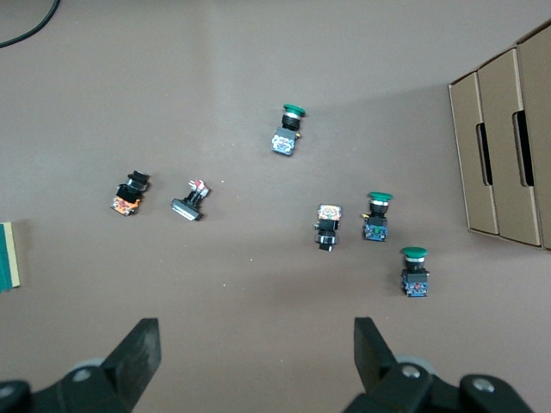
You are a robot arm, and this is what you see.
Q: Depth estimate for the point at 106,263, please. (Unit: meters) Format: JSON
A: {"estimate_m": 0.603}
Q: How far does the point at 40,131 sit from the point at 208,338? (Unit: meters) Format: JSON
A: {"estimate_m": 0.481}
Q: Please verify whether the lens is less than 0.37 m from the point at 40,131. Format: JSON
A: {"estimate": false}
Q: From this vantage point, how far off is the point at 208,338? (Unit: meters) Format: JSON
A: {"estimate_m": 0.599}
Q: I'd like the distance from the camera to the point at 536,348. (Unit: meters) Format: JSON
A: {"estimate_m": 0.559}
